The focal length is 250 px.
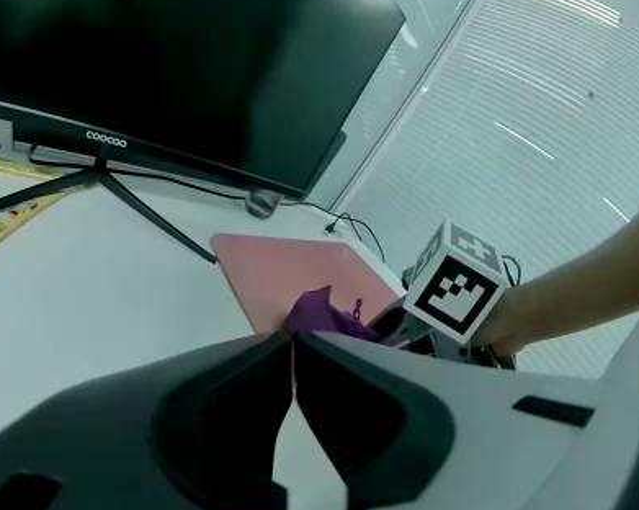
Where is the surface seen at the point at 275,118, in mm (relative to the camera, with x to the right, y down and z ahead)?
(-57, -180, 290)

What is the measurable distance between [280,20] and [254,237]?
34.6 centimetres

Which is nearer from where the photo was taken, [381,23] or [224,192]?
[381,23]

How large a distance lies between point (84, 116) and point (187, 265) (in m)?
0.209

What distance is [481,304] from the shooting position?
18.9 cm

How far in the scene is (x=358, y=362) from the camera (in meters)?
0.085

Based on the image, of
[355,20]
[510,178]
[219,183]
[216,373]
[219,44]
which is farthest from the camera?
[510,178]

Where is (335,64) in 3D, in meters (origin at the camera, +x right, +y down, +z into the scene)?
(0.029, -0.264, 0.282)

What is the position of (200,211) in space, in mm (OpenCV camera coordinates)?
(-210, -73, 399)

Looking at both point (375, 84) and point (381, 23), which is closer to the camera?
point (381, 23)

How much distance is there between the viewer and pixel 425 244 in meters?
0.768

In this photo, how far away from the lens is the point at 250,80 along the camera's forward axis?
9.25 inches

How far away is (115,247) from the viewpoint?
232 millimetres

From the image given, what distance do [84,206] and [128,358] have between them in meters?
0.213

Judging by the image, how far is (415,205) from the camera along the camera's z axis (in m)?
0.780

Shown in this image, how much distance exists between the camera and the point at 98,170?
0.812 feet

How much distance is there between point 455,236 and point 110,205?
1.364 feet

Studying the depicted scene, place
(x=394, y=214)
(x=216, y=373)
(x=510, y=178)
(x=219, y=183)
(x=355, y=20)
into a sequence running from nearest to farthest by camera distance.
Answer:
1. (x=216, y=373)
2. (x=355, y=20)
3. (x=219, y=183)
4. (x=510, y=178)
5. (x=394, y=214)

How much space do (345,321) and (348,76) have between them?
1.118 ft

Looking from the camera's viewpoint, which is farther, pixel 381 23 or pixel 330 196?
pixel 330 196

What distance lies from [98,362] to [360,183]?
879 millimetres

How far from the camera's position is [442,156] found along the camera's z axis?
2.357ft

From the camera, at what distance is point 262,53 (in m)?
0.218
